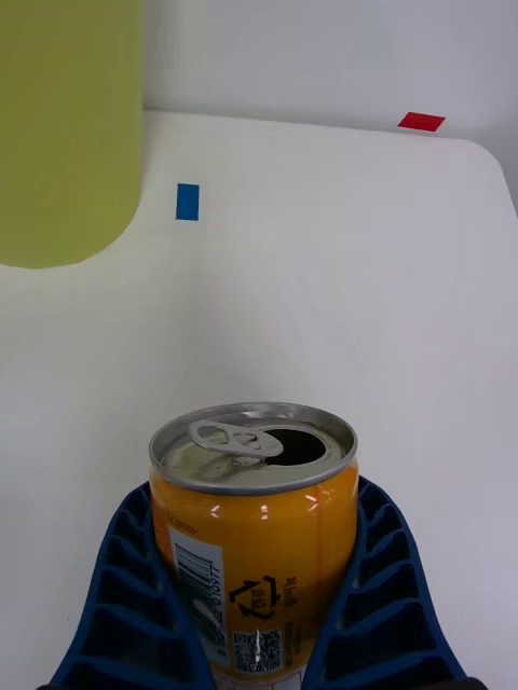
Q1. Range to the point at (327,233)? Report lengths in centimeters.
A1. Around 38.0 centimeters

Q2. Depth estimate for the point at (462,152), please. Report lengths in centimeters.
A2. Around 44.7 centimeters

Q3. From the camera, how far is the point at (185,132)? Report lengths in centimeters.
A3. Around 38.9 centimeters

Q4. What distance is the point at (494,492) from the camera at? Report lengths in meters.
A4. Around 0.327 meters

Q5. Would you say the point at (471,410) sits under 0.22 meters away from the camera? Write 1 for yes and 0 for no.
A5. 0

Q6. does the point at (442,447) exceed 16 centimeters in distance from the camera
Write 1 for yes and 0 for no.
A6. 1

